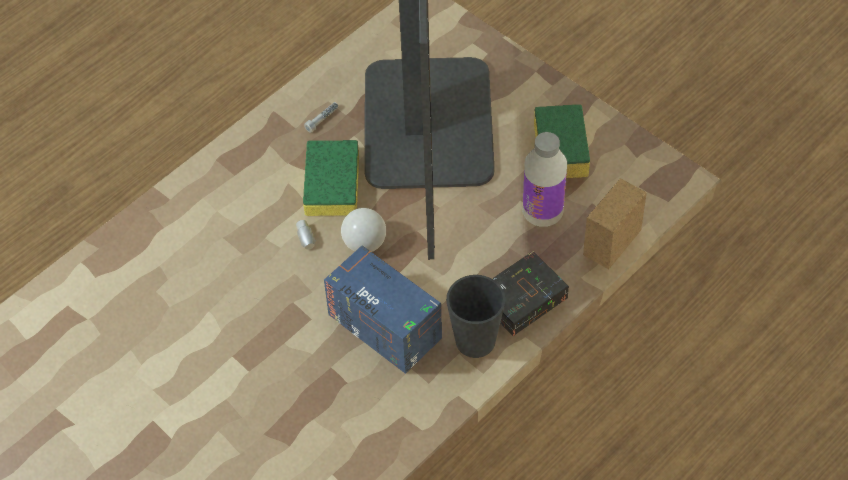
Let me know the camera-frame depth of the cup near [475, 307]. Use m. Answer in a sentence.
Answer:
Its depth is about 1.94 m.
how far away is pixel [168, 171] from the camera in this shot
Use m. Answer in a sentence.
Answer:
The depth is 2.89 m.
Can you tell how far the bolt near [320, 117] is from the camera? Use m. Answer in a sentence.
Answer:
The camera is 2.15 m from the bolt near [320, 117].
